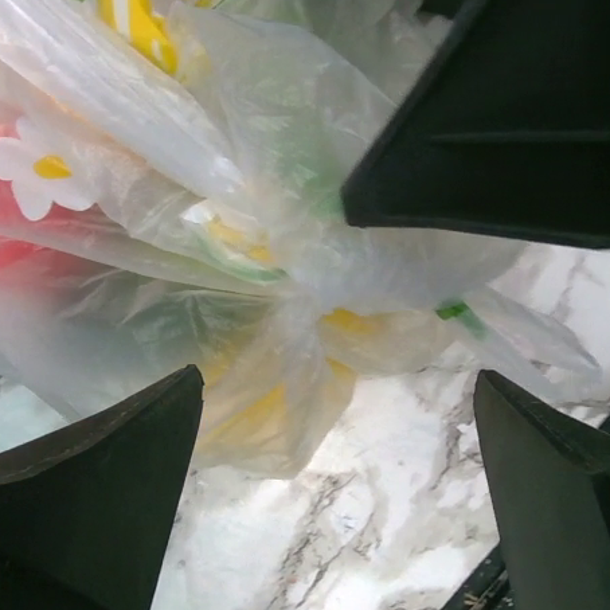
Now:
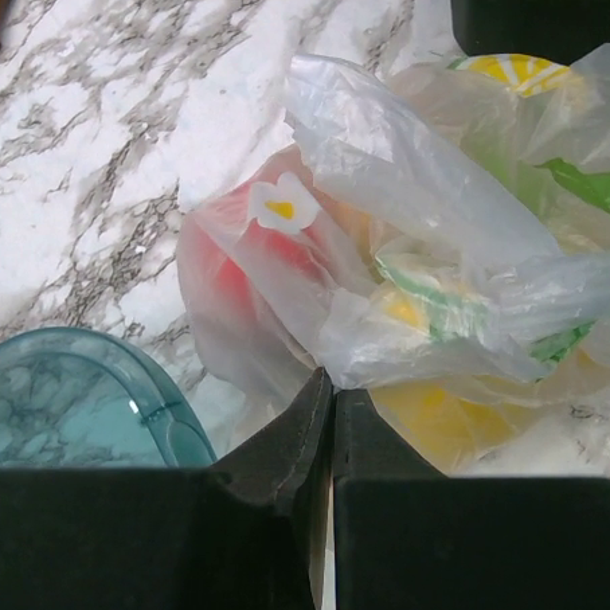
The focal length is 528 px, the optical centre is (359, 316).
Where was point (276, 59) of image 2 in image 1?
out of view
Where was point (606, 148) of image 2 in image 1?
hidden
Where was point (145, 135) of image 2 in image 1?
out of view
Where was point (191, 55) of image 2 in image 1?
out of view
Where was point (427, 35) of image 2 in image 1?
out of view
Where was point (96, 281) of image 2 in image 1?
out of view
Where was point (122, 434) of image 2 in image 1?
out of view
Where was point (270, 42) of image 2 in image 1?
out of view
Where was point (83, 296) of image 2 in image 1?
out of view
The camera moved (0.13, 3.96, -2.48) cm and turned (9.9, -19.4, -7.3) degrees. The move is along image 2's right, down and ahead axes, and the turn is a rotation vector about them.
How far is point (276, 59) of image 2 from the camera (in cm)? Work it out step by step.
Match in image 1: out of view, so can't triangulate
Depth ~ 38.1 cm
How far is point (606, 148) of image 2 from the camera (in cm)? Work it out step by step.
Match in image 1: hidden, so can't triangulate
Depth ~ 17.4 cm
